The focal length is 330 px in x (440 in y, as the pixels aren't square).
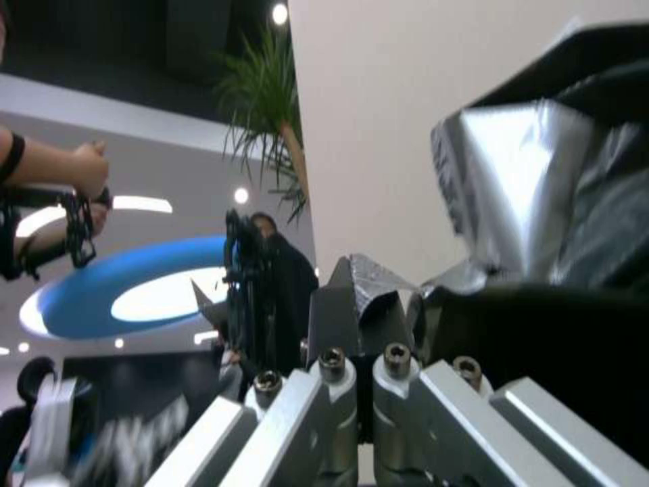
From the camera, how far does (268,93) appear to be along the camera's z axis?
1374mm

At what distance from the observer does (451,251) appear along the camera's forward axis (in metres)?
0.428
